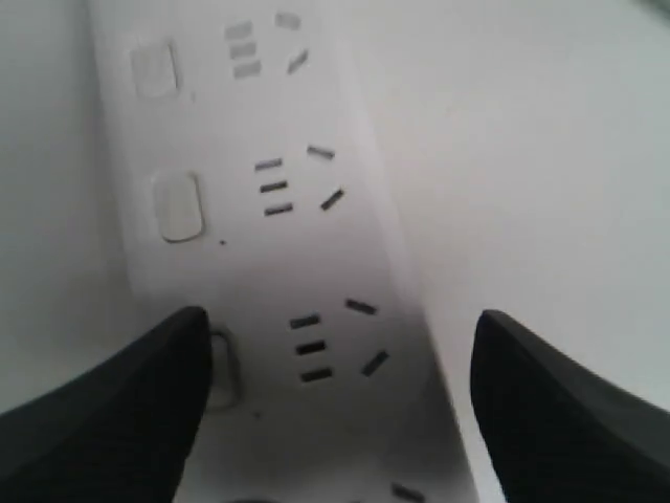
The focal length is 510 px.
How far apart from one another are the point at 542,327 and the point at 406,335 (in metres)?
0.05

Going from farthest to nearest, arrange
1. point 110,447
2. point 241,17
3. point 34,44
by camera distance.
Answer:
point 34,44 > point 241,17 > point 110,447

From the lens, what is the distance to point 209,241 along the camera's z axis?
0.13 meters

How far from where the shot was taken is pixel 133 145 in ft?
0.45

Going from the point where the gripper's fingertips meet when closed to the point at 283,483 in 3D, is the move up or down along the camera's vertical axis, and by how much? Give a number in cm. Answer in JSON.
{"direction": "down", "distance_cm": 2.4}

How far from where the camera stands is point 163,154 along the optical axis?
137mm

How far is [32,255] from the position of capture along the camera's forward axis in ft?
0.51

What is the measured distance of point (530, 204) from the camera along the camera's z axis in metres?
0.16

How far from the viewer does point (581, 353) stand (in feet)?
0.49

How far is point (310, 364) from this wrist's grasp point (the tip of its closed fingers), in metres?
0.008

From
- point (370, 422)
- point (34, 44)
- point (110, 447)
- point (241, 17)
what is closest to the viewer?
point (110, 447)

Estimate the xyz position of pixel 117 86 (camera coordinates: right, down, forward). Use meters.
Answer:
(-0.059, -0.040, 0.142)

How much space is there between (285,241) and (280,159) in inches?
0.86

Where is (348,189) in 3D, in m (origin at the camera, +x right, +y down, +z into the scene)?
(0.004, -0.011, 0.134)

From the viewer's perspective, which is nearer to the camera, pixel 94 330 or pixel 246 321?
pixel 246 321

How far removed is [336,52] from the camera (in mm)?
142

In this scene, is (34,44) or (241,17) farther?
(34,44)

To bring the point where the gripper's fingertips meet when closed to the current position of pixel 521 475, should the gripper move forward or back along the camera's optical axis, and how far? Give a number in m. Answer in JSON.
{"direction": "back", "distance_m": 0.025}

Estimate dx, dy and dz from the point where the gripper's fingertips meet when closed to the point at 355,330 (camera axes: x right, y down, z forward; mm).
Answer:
(4, -10, 5)

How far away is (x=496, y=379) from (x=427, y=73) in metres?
0.10

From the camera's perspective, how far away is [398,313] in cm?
12.6

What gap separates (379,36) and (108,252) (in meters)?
0.11

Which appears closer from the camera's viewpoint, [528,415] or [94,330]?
[528,415]

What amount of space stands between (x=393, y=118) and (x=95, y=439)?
12.5 cm

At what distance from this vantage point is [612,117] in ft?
0.53

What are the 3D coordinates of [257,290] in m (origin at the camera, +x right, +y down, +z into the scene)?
(-0.019, 0.015, 0.128)

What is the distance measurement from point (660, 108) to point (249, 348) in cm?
14.4
